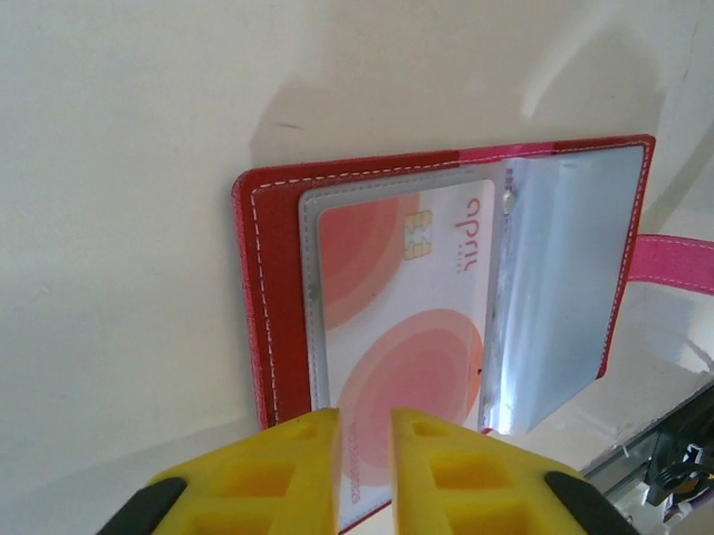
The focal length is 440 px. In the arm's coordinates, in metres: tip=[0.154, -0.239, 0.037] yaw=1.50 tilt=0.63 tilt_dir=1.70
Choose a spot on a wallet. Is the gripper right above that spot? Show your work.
Wallet: pixel (444, 283)
Going straight down, the gripper lands at: (330, 398)
Gap right in the picture ≈ 0.035 m
Gap up in the picture ≈ 0.021 m
Picture right, in the arm's axes = (cos(yaw), sin(yaw)) = (cos(1.50), sin(1.50)) = (0.071, 0.997)
Picture up, in the arm's axes = (-sin(yaw), cos(yaw)) = (-0.997, 0.071)
Move = gap right * picture right + gap up * picture up = 0.035 * (0.071, 0.997) + 0.021 * (-0.997, 0.071) = (-0.018, 0.036) m
New position = tip + move = (0.154, -0.239) + (-0.018, 0.036) = (0.136, -0.203) m
Distance to move = sqrt((-0.018)^2 + 0.036^2) = 0.040 m
Lined up (within 0.02 m)? 0.040 >= 0.02, so no
